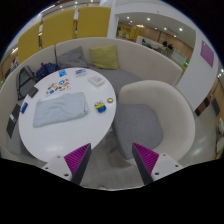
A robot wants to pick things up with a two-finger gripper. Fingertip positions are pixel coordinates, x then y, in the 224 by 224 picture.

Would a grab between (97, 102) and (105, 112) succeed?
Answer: Yes

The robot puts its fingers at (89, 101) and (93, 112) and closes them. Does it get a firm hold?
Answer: No

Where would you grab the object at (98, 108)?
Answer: [[93, 104], [107, 111]]

